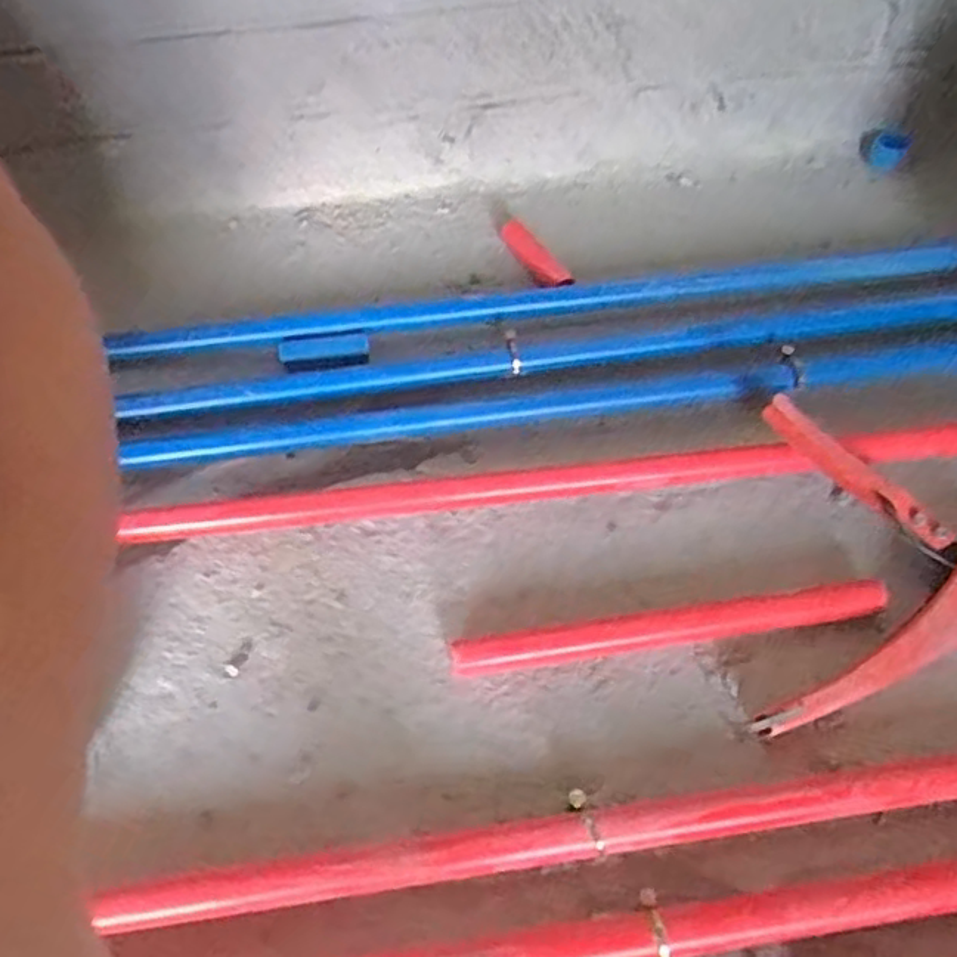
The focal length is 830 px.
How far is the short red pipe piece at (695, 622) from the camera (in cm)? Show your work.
Opposite edges: (449, 661), (886, 594)
Real size ≈ 24.4 cm
Apparent size = √((886 - 449)² + (661 - 594)²) = 442 px
Depth = focal length · real size / apparent size = 830 · 24.4 / 442 = 45.8 cm
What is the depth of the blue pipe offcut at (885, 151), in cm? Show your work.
Opposite edges: (861, 147), (910, 147)
Real size ≈ 4.1 cm
Apparent size = 910 - 861 = 49 px
Depth = focal length · real size / apparent size = 830 · 4.1 / 49 = 69.4 cm
